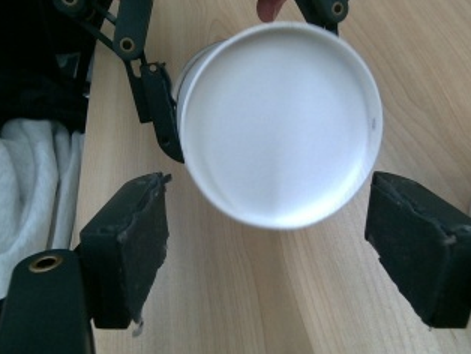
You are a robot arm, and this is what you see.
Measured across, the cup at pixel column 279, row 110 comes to seven centimetres.
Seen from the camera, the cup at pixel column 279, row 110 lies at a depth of twelve centimetres.
